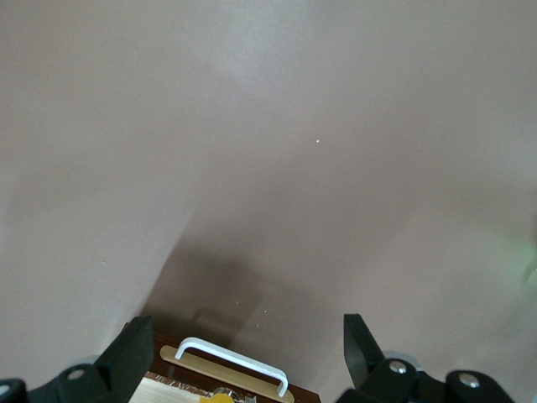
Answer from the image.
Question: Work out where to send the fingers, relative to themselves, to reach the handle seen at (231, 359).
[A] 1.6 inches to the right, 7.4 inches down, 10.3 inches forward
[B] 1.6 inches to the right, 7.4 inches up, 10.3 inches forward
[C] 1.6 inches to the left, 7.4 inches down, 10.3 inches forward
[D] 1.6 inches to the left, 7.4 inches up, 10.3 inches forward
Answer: C

